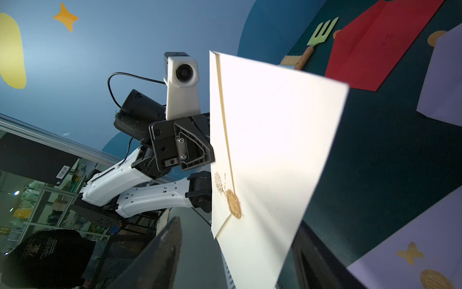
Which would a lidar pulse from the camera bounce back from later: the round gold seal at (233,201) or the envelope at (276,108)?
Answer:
The round gold seal
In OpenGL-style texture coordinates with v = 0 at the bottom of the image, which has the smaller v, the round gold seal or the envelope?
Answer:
The round gold seal
